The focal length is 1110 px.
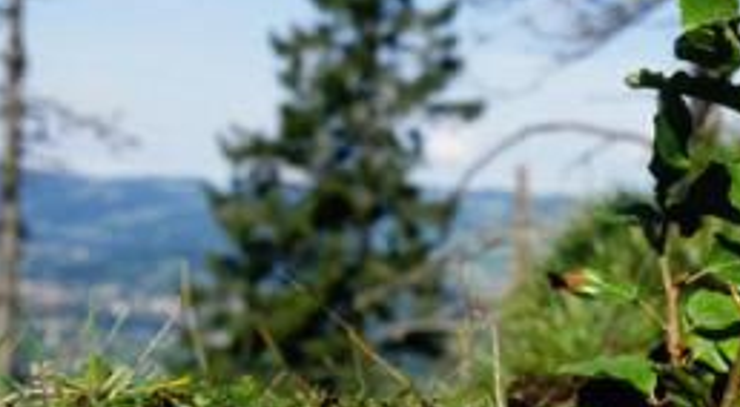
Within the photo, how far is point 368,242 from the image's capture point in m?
36.0

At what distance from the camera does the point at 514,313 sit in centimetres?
581

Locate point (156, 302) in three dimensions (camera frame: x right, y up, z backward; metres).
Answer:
(-0.29, -0.13, -1.58)

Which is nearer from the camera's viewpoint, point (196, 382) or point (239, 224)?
point (196, 382)

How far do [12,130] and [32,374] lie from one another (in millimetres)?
23935

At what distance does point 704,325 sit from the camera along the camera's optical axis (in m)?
1.18

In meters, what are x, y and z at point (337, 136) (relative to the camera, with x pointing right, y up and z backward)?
(-1.02, 2.20, -36.36)

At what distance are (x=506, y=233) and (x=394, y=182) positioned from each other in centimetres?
3040

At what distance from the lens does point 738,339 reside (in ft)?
3.94

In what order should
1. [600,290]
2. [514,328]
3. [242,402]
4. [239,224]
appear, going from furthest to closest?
[239,224], [514,328], [242,402], [600,290]

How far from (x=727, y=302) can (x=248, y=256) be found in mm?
33834

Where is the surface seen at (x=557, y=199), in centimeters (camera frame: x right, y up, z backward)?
(115, 3, -675)

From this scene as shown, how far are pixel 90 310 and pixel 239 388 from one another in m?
0.43

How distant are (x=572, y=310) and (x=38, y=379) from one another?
11.8 feet

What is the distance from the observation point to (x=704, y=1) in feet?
3.16

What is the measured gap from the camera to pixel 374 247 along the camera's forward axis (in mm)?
36043

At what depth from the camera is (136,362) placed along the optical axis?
5.54 feet

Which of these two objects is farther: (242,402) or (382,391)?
(382,391)

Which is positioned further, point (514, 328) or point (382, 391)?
point (514, 328)

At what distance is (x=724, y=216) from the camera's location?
116cm

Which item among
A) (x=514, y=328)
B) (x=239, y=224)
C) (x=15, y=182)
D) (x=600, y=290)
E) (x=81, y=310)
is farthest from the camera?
(x=239, y=224)

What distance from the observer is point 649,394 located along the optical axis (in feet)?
3.62

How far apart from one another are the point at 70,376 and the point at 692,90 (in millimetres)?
934
